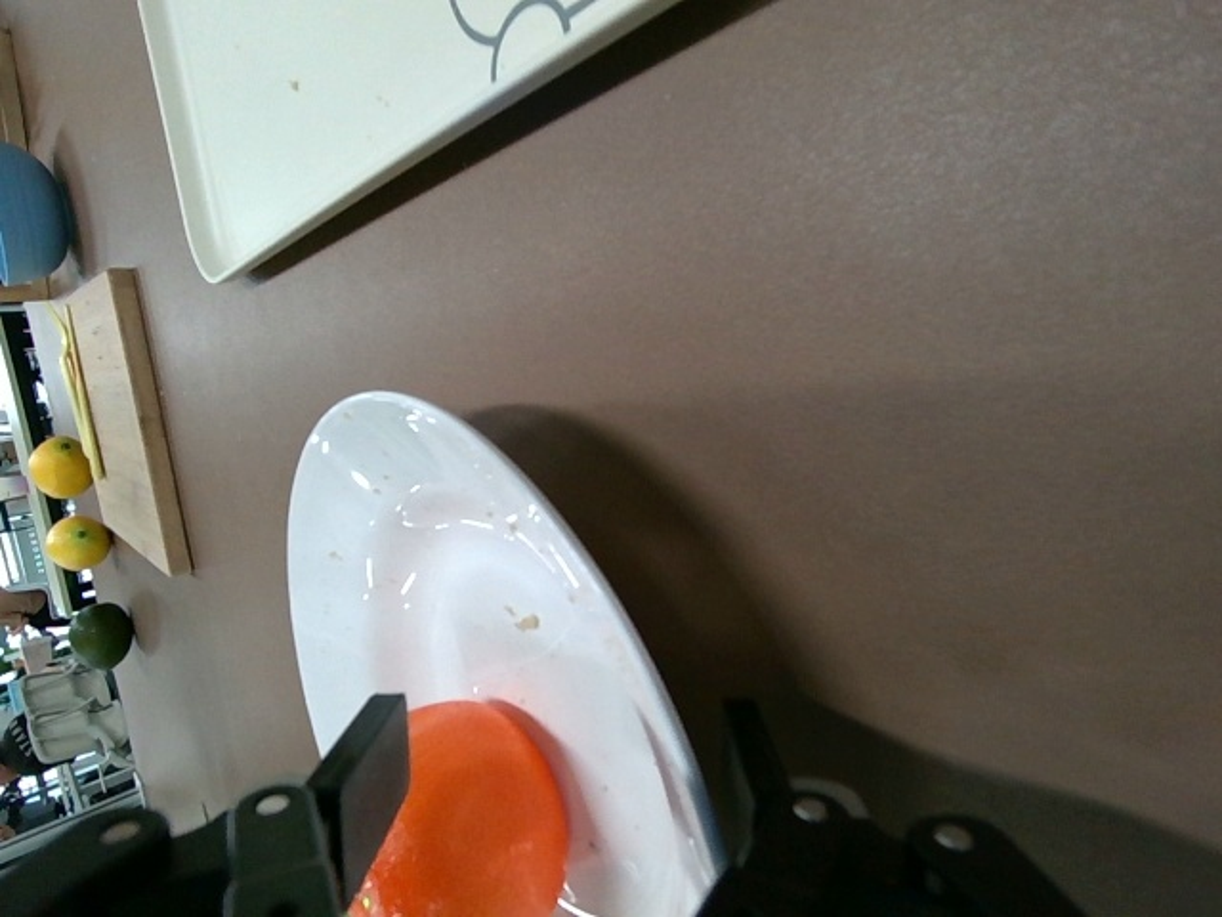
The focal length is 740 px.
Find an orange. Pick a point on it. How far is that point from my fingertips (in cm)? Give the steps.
Where the fingertips would meet: at (567, 730), depth ≈ 16.4 cm
Orange: at (62, 472), depth ≈ 84.4 cm
Ahead = object depth - fingertip depth = 84.4 - 16.4 = 68.0 cm
Right of the fingertips ≈ -62.8 cm
Down from the fingertips ≈ -4.7 cm
Straight-line distance = √(ahead² + right² + down²) = √(68.0² + (-62.8)² + (-4.7)²) = 92.7 cm
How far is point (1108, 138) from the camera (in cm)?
9.8
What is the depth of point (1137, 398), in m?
0.10
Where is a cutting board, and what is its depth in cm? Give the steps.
Location: (138, 491)
Edge pixels: (95, 278), (149, 559)
Size in pixels = √((149 - 95)² + (559 - 278)²) = 286 px
Physical size ≈ 23.4 cm
Depth = focal length · physical size / size in pixels = 740 · 23.4 / 286 = 60.5 cm
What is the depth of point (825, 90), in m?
0.12
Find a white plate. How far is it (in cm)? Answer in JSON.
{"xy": [440, 581], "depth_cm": 24.8}
